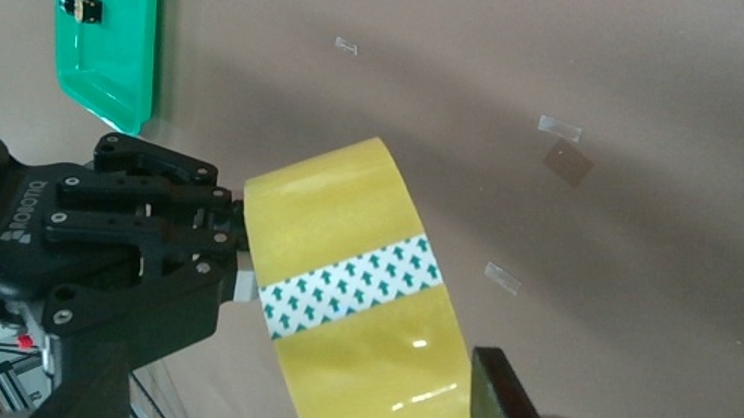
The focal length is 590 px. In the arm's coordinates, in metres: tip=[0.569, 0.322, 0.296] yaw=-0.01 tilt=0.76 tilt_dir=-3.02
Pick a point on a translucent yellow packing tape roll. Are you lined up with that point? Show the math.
Translucent yellow packing tape roll: at (359, 313)
Spot straight below the gripper: (424, 290)
Error right in the picture ~ -0.017 m
Error up in the picture ~ -0.008 m
Picture right, in the arm's axes = (cos(yaw), sin(yaw)) = (cos(-0.01), sin(-0.01)) = (1.000, -0.010)
Picture up, in the arm's axes = (-sin(yaw), cos(yaw)) = (0.010, 1.000)
Move = error right * picture right + error up * picture up = -0.017 * (1.000, -0.010) + (-0.008) * (0.010, 1.000) = (-0.017, -0.008) m
Target = tip + move = (0.569, 0.322) + (-0.017, -0.008) = (0.552, 0.314) m
Distance to move = sqrt((-0.017)**2 + (-0.008)**2) = 0.019 m
Lined up (within 0.02 m)? 0.019 < 0.02, so yes
